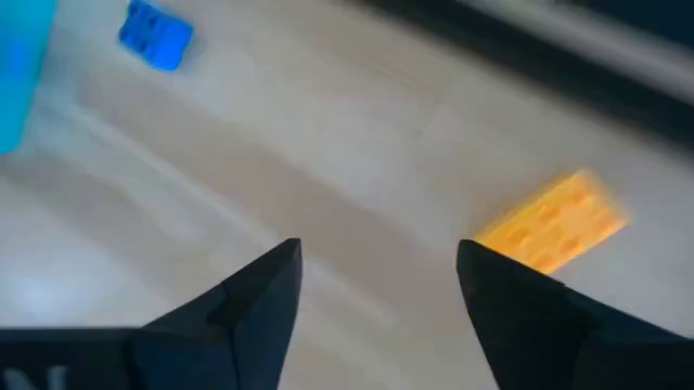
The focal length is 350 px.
3D distance between the yellow-orange block located at 554,224 and the spot at 273,325	15.8 cm
distant one of the spot at 449,28, the spot at 273,325	the spot at 449,28
farther from lens, the yellow-orange block located at 554,224 or the spot at 73,311	the spot at 73,311
